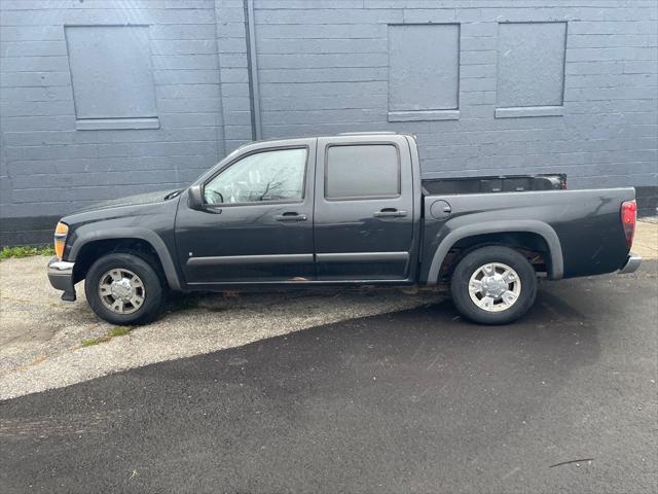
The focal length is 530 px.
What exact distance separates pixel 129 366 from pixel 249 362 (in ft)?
3.16

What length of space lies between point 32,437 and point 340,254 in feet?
8.98

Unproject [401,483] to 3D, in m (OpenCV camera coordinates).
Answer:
(0.38, 1.22, 2.76)

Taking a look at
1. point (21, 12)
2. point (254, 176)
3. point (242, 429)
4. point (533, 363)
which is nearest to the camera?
point (242, 429)

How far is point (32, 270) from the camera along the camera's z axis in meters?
7.52

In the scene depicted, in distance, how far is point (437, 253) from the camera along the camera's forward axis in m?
4.80

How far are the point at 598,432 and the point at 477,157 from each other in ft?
21.9

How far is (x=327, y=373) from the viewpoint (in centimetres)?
405

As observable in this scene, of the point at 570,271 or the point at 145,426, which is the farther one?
the point at 570,271

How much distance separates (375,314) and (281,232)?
1321mm

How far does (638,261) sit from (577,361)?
1.35 meters

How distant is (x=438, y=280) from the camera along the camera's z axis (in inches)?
196

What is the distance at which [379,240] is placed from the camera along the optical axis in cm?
483

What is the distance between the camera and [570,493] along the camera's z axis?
2652mm

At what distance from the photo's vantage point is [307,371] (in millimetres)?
4102

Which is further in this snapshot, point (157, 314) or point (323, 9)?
point (323, 9)

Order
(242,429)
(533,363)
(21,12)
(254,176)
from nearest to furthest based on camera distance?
(242,429)
(533,363)
(254,176)
(21,12)

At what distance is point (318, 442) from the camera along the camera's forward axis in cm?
315

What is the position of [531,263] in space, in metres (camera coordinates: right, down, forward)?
(1.89, 0.16, 4.97)

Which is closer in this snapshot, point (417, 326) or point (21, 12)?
point (417, 326)

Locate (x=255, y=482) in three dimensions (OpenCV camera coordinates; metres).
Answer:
(-0.39, 1.24, 2.80)

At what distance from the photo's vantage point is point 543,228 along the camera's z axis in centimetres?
470

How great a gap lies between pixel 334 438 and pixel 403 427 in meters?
0.44
